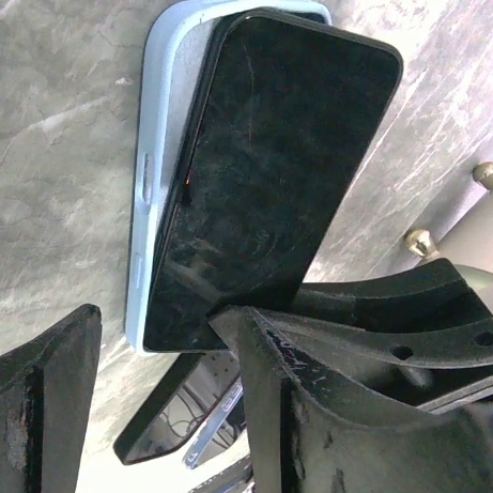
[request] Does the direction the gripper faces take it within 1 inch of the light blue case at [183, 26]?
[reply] nope
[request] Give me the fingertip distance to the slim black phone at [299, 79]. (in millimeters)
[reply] 87 millimeters
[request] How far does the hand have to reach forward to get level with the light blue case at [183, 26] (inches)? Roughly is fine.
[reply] 2 inches
